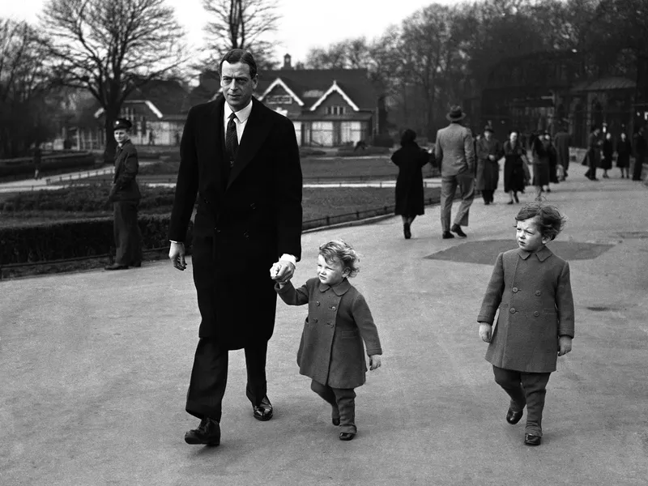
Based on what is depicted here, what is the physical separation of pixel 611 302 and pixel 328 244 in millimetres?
5105

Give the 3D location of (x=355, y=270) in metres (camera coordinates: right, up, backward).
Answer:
(0.17, -0.15, -5.59)

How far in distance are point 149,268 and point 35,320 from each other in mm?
3715

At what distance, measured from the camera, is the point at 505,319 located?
18.5 feet

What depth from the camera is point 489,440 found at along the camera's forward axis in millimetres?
5484

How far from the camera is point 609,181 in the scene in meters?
29.7

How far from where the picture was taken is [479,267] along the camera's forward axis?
12109mm

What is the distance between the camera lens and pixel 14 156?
2489 inches

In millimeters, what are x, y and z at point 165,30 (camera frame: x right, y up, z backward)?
(-9243, 12410, -60938)

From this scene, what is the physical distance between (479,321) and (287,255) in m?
1.15

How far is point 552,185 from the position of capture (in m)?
26.9

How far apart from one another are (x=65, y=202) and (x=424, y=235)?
1047cm

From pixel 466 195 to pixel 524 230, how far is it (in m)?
10.1

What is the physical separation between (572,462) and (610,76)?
161 ft

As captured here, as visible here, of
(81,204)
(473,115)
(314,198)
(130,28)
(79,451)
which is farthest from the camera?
(473,115)

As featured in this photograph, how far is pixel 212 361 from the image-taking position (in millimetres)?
5484

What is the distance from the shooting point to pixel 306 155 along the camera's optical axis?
69625mm

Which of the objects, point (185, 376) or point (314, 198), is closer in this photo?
point (185, 376)

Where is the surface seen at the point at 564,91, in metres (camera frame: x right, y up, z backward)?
(12.92, 8.14, -55.97)

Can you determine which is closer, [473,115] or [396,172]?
[396,172]

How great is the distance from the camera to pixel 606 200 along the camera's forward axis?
22031mm

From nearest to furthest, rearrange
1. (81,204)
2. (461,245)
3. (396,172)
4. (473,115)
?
(461,245), (81,204), (396,172), (473,115)

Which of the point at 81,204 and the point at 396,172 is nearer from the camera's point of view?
the point at 81,204
